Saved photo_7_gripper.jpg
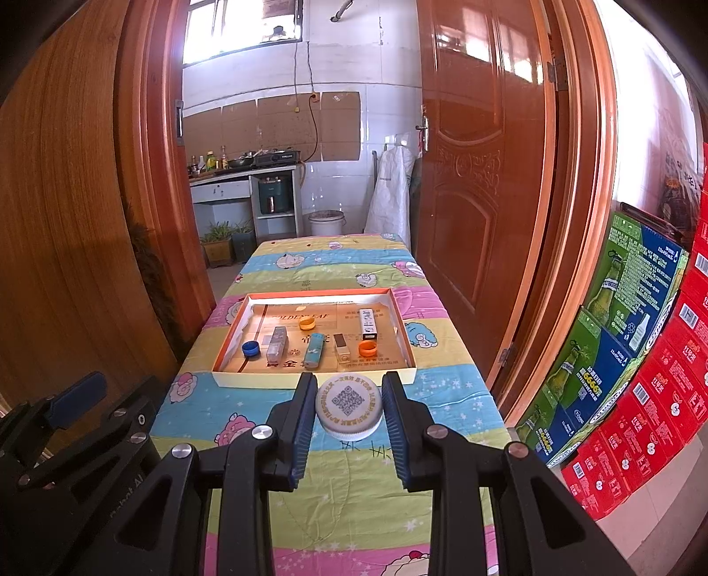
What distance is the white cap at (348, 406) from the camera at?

11 centimetres

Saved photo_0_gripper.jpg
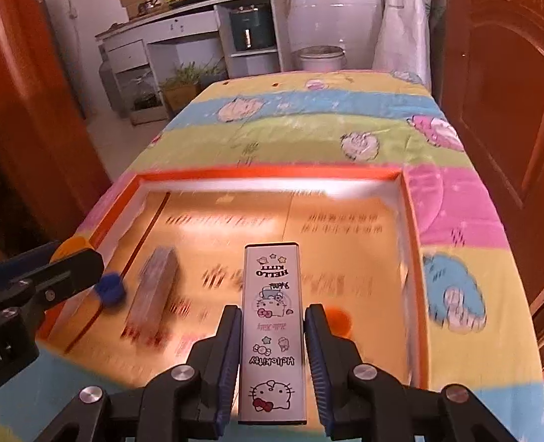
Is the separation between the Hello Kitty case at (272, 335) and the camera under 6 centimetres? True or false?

false

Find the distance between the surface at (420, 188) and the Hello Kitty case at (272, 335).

26 centimetres

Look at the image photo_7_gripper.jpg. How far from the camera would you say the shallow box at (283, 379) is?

36 centimetres

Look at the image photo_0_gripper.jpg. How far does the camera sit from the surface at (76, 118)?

35 centimetres

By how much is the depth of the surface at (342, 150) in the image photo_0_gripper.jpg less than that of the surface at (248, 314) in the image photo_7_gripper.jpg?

15 centimetres

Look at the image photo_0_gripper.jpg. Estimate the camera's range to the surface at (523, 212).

54 centimetres

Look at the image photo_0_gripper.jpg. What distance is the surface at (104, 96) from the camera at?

238 centimetres

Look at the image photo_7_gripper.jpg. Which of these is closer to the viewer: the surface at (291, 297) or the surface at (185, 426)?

the surface at (185, 426)

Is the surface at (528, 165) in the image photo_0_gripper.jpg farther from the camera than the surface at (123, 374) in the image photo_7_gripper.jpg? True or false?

true

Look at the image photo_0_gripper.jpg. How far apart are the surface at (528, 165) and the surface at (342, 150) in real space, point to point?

51 centimetres

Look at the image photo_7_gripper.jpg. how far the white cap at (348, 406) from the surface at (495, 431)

30 centimetres

